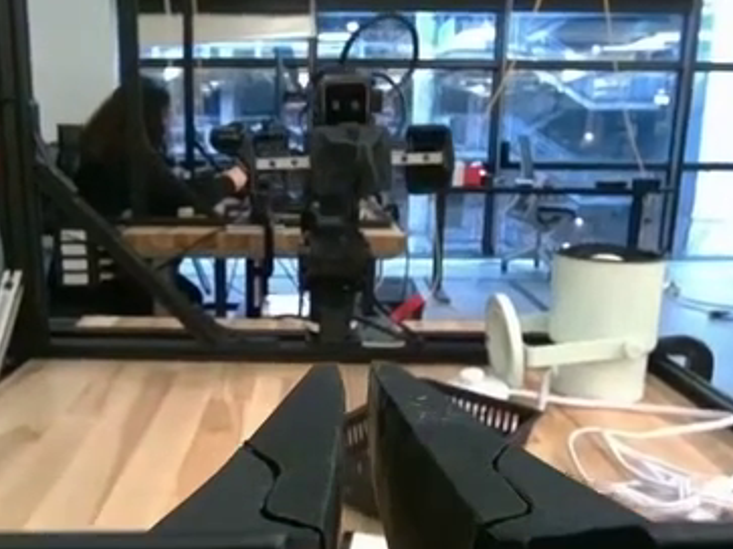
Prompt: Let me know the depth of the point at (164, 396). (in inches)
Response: 25.5 inches

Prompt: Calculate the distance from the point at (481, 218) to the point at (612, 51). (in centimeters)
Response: 143.2 centimeters

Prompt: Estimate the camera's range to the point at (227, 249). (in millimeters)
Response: 1728 millimeters

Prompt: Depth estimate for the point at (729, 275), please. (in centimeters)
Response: 469.4 centimeters

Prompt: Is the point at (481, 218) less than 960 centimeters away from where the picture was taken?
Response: Yep

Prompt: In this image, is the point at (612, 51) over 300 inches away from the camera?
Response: Nope

